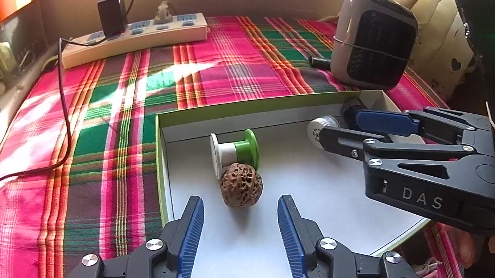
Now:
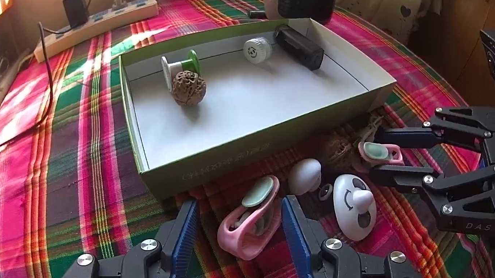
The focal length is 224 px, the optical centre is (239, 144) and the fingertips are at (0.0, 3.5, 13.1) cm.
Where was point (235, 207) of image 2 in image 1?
out of view
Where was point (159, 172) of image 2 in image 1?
out of view
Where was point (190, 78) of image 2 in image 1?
[247, 178]
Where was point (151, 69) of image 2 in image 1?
[194, 134]
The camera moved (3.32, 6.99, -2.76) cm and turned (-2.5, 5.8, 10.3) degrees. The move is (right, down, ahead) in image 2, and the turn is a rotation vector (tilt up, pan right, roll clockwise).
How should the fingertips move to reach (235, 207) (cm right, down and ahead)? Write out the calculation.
In image 1: out of view, so can't triangulate
Depth ≈ 13.8 cm
Right of the camera = (x − centre x) × depth ÷ focal length = (235 − 239) × 13.8 ÷ 224 = -0.2 cm
Down from the camera = (y − centre y) × depth ÷ focal length = (207 − 144) × 13.8 ÷ 224 = 3.9 cm
Offset = (right, down, depth) − fingertips = (-0.2, 3.9, 13.8) − (0.0, 3.5, 13.1) = (-0.2, 0.4, 0.7) cm
Between the fingers? maybe
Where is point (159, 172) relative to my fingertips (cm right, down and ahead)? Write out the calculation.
In image 1: out of view, so can't triangulate
Depth ≈ 11.2 cm
Right of the camera ≈ -4.3 cm
Down from the camera ≈ 1.4 cm
Offset = (right, down, depth) − fingertips = (-4.3, 1.4, 11.2) − (0.0, 3.5, 13.1) = (-4.3, -2.1, -1.9) cm
Between the fingers? no
